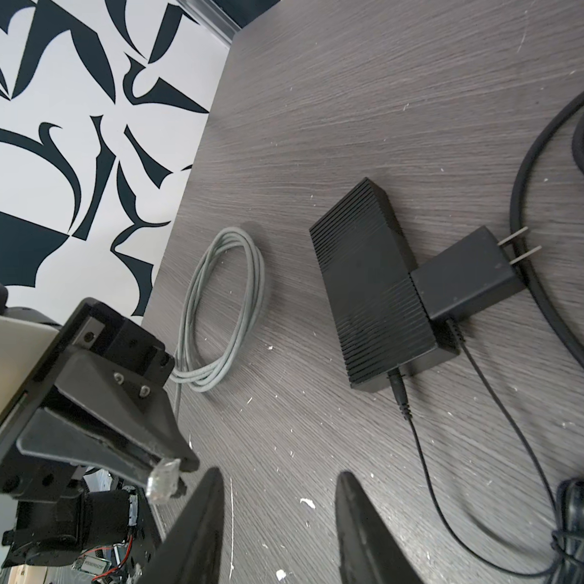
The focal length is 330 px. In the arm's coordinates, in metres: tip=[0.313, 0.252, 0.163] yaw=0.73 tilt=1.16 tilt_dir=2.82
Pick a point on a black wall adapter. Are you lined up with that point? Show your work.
Black wall adapter: pixel (394, 302)
Spot straight below the gripper: (479, 475)
Gap right in the image ~ -0.016 m
Gap up in the image ~ 0.096 m
Image right, in the arm's axes = (cos(yaw), sin(yaw)) = (cos(0.73), sin(0.73)) = (0.745, 0.667)
Image up, in the arm's axes = (-sin(yaw), cos(yaw)) = (-0.667, 0.745)
Move = gap right * image right + gap up * image up = -0.016 * (0.745, 0.667) + 0.096 * (-0.667, 0.745) = (-0.076, 0.061) m
Goal = tip + move = (0.313, 0.252) + (-0.076, 0.061) = (0.237, 0.313) m
Distance to move = sqrt((-0.076)**2 + 0.061**2) = 0.097 m
Lined up (within 0.02 m)? 0.097 >= 0.02, so no
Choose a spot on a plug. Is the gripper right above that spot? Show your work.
Plug: pixel (470, 277)
Spot straight below the gripper: (479, 475)
Gap right in the image ~ 0.029 m (measured in the arm's xy plane; from this camera angle, the point appears left of the landing spot)
Gap up in the image ~ 0.094 m
Image right, in the arm's axes = (cos(yaw), sin(yaw)) = (cos(0.73), sin(0.73)) = (0.745, 0.667)
Image up, in the arm's axes = (-sin(yaw), cos(yaw)) = (-0.667, 0.745)
Move = gap right * image right + gap up * image up = 0.029 * (0.745, 0.667) + 0.094 * (-0.667, 0.745) = (-0.041, 0.089) m
Goal = tip + move = (0.313, 0.252) + (-0.041, 0.089) = (0.272, 0.341) m
Distance to move = sqrt((-0.041)**2 + 0.089**2) = 0.098 m
Lined up (within 0.02 m)? 0.098 >= 0.02, so no
